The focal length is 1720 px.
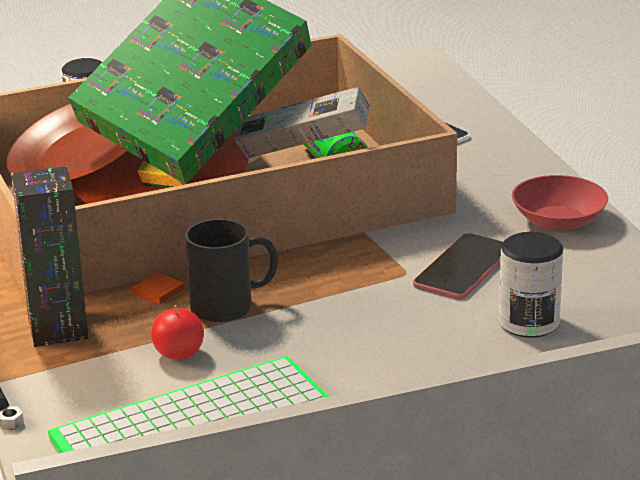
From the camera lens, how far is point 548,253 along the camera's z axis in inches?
80.29

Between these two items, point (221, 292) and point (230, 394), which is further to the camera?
point (221, 292)

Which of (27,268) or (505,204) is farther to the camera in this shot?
(505,204)

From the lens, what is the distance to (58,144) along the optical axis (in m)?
2.437

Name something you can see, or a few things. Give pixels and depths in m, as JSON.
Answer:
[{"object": "mug", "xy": [223, 269], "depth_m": 2.096}, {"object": "tile", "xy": [158, 288], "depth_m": 2.188}]

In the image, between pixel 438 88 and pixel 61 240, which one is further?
pixel 438 88

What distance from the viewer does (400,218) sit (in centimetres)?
234.1

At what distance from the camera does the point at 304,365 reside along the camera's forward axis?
6.690 feet

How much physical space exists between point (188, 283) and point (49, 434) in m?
0.314

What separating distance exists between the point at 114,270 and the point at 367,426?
1.879 feet

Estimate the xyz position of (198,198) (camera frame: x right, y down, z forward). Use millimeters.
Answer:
(-155, -53, 2204)

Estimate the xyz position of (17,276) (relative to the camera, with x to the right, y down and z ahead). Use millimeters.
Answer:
(-389, 47, 2216)

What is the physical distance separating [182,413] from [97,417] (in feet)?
0.310

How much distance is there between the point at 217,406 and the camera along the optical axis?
6.360 feet

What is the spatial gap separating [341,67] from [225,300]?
643mm

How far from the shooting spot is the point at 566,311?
2.135 m

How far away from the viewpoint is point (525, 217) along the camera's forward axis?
2.357 m

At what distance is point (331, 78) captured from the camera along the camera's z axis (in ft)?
8.728
